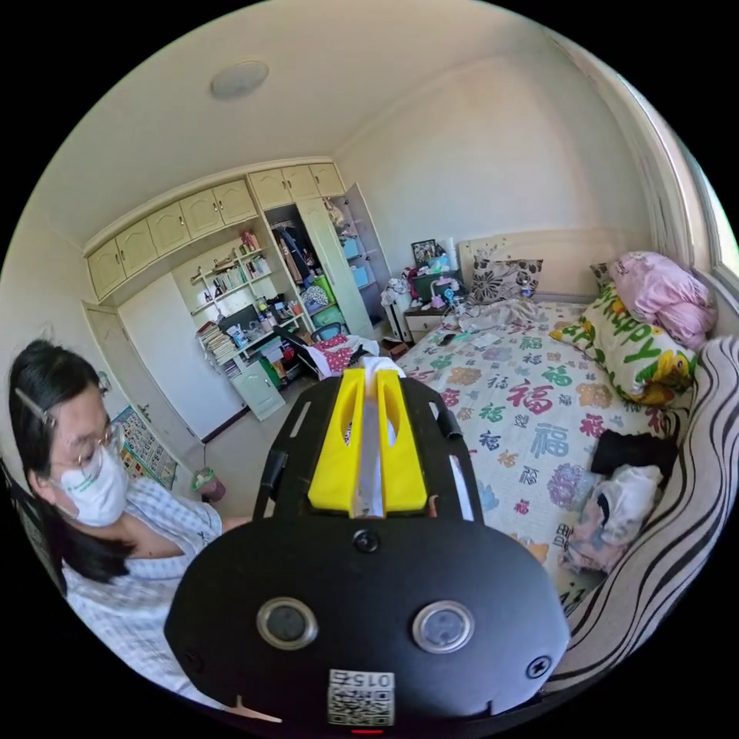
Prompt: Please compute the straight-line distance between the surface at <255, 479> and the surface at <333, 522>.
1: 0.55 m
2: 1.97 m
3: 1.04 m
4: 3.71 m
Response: 2

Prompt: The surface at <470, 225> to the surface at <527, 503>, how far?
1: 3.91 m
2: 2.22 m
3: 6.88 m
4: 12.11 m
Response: 2

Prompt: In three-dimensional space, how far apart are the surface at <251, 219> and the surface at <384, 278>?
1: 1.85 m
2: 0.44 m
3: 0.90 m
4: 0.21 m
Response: 1

